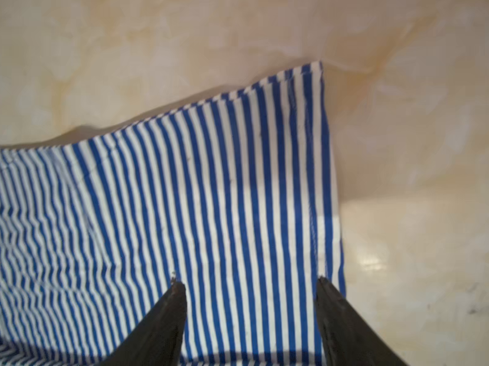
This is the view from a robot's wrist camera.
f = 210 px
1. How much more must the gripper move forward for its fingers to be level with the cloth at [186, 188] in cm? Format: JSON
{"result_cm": 6.3}
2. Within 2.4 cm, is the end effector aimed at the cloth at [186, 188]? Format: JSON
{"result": false}
